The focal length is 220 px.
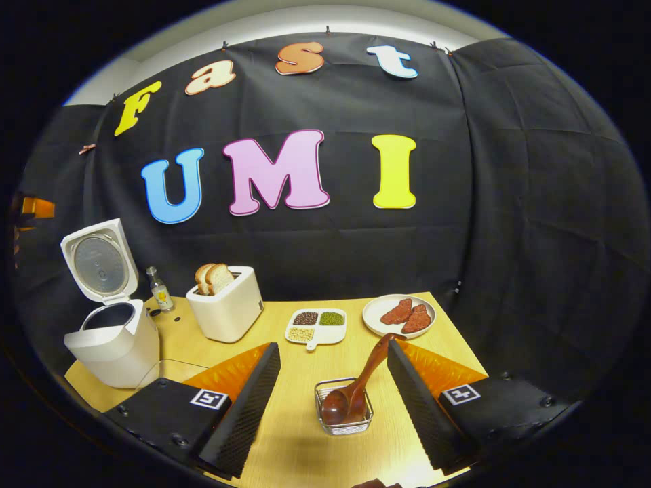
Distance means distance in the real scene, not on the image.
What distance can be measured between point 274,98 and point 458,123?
0.782m

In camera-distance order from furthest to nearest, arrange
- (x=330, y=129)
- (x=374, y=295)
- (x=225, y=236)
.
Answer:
(x=374, y=295) > (x=225, y=236) > (x=330, y=129)

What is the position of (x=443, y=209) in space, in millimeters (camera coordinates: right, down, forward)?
(480, -162, 791)

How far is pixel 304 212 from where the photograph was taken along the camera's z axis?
75.0cm

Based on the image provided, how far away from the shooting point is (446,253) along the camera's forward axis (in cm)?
84.6

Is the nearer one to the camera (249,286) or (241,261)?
(249,286)

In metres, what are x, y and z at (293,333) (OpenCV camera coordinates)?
(-0.083, 0.264, 0.519)

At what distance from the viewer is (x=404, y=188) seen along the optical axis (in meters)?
0.757

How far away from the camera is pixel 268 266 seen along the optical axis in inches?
31.18

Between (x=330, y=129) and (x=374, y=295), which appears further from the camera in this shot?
(x=374, y=295)

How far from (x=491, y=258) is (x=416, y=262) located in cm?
34.0

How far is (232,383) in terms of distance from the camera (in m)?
0.081

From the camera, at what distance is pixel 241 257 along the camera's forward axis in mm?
776

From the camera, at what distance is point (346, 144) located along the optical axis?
0.696m

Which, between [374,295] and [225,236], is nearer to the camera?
[225,236]

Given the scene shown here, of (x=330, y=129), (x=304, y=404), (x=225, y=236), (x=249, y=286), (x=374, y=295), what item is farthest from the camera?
(x=374, y=295)

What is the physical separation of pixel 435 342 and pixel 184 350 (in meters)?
0.664

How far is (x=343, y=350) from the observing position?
1.488 feet

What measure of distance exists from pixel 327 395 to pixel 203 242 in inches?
28.96

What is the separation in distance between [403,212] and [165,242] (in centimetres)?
97.2

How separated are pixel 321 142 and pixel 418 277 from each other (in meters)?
0.721

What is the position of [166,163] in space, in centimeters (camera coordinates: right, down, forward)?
(-63.6, -36.7, 64.0)

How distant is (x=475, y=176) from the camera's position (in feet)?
2.478
